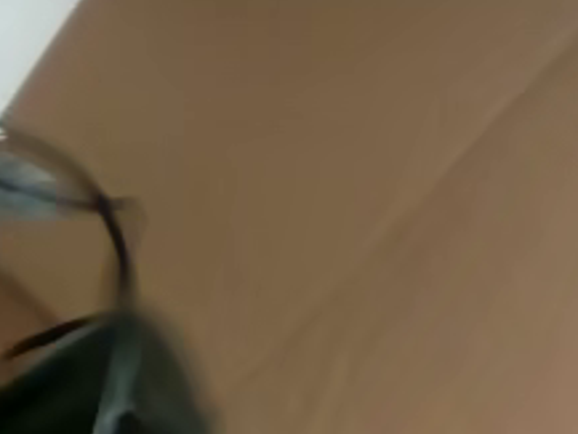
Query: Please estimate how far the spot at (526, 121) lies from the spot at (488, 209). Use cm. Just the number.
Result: 8.7
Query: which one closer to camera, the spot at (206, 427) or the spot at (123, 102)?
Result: spot at (206, 427)
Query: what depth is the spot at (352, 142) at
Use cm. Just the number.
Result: 88.8
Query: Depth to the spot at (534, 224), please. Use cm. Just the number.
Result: 85.1
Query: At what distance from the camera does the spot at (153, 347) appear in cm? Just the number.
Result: 31.3
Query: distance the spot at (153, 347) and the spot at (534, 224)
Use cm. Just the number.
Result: 60.7
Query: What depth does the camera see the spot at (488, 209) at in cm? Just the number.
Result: 86.1
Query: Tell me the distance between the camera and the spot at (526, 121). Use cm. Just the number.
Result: 84.3
